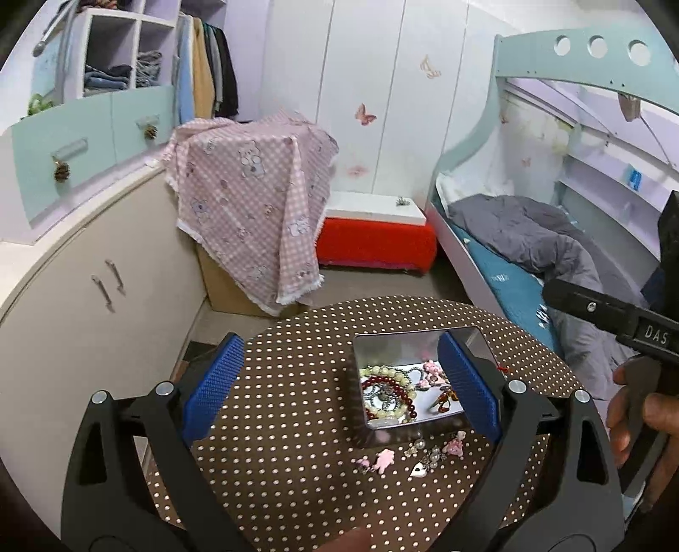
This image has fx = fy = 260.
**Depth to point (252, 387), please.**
9.5 inches

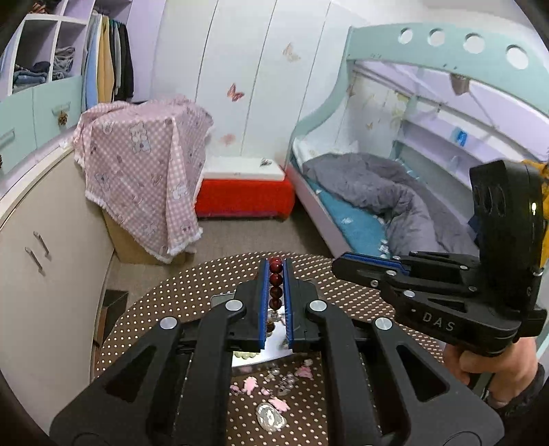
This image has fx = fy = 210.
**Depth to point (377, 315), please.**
12.4 inches

